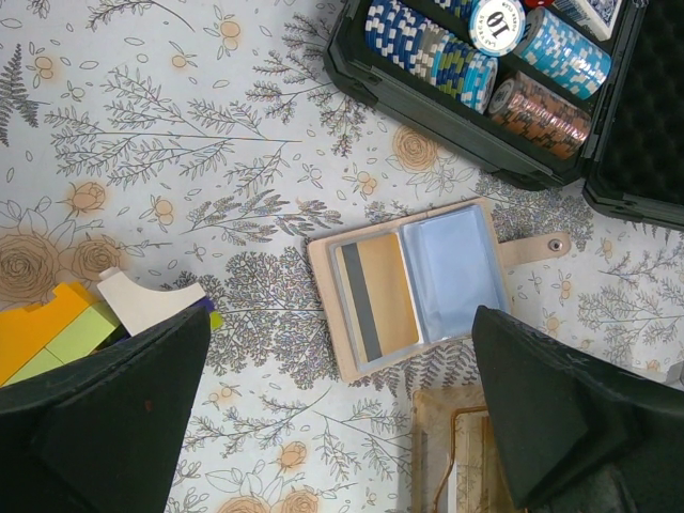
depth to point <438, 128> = 0.33 m.
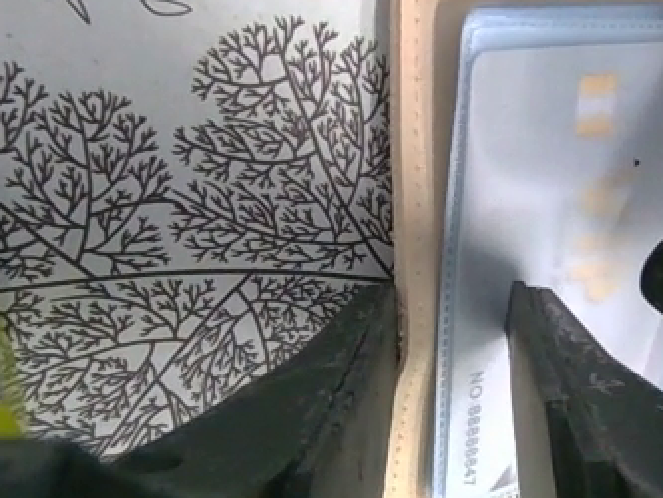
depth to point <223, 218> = 0.14 m.
